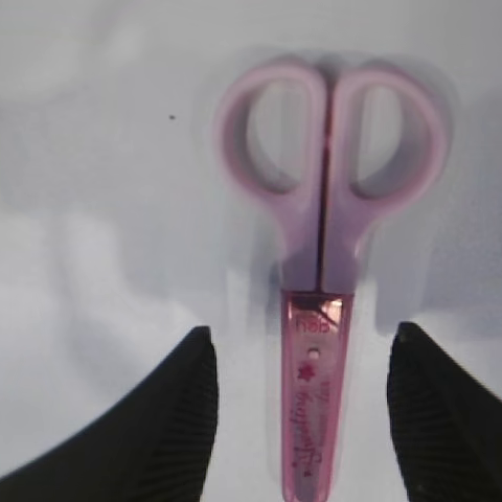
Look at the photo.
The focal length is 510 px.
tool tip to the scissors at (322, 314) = 0.012 m
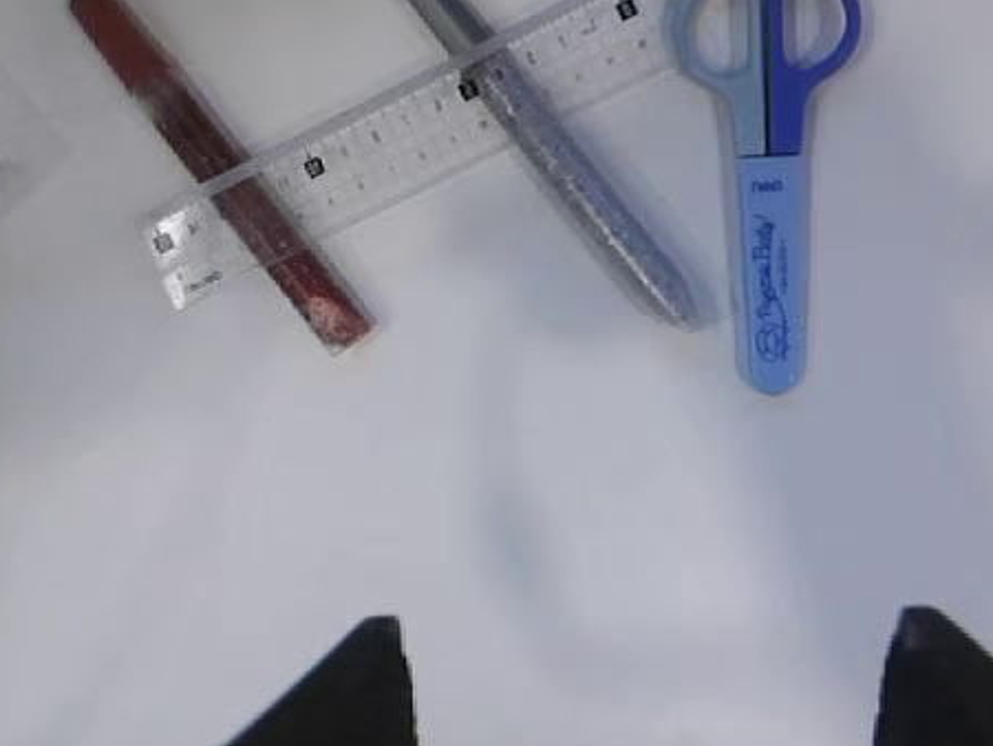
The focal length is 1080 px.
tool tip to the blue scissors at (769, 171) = 0.216 m
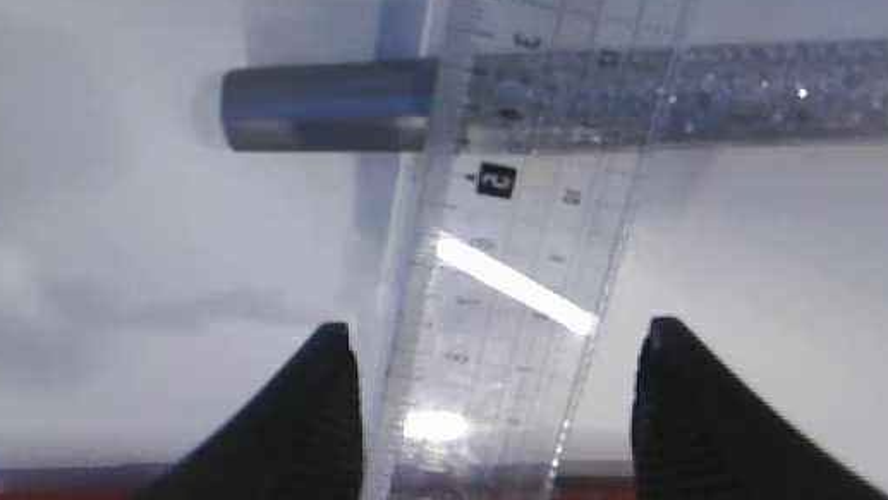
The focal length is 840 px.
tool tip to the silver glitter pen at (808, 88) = 0.056 m
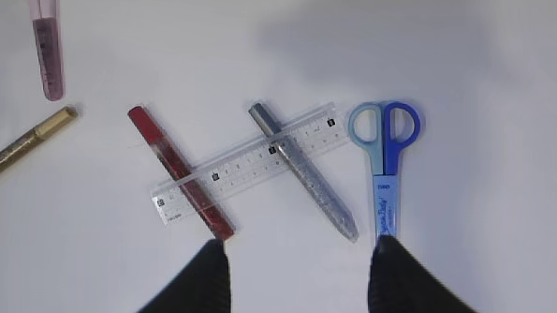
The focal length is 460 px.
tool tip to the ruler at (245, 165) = 0.239 m
